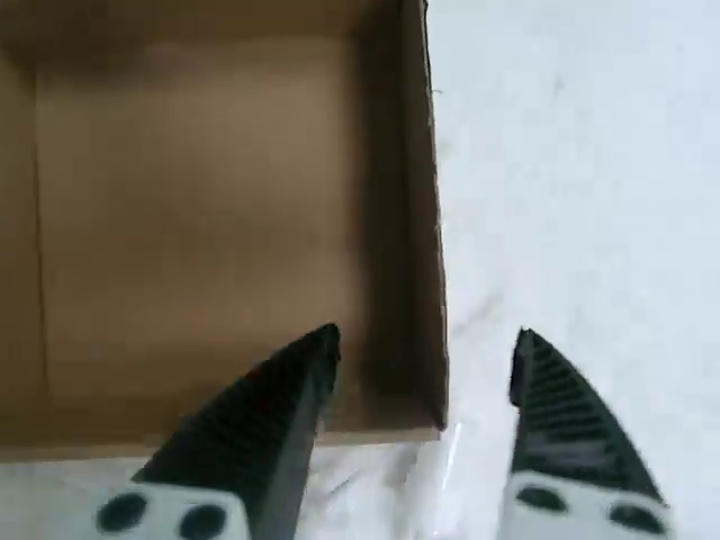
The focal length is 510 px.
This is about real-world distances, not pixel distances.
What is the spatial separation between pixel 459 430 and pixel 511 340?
0.042 metres

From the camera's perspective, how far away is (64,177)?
0.698 ft

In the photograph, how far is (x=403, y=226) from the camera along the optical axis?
0.700 ft

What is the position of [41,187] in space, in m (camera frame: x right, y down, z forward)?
(-0.138, -0.035, 0.213)

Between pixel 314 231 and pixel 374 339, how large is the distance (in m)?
0.052

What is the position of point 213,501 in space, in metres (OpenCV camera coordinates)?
(-0.024, 0.034, 0.076)

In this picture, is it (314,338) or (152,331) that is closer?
(314,338)

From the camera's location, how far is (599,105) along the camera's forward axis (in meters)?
0.210

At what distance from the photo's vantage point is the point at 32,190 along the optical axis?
0.211 m

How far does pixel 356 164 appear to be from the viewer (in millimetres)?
214

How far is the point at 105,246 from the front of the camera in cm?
21.2

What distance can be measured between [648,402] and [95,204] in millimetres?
243

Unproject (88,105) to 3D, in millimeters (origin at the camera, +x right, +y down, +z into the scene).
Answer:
(-119, -70, 214)

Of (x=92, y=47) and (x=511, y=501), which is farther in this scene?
(x=92, y=47)

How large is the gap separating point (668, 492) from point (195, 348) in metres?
0.204

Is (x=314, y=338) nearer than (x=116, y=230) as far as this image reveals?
Yes

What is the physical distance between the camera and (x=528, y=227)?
0.208 metres

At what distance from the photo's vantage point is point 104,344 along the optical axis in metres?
0.211

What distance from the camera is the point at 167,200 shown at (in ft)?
0.699

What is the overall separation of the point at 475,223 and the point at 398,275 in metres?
0.038

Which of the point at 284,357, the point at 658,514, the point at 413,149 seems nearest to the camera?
the point at 658,514

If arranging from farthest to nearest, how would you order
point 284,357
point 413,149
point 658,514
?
point 413,149 > point 284,357 > point 658,514

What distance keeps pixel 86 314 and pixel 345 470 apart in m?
0.125
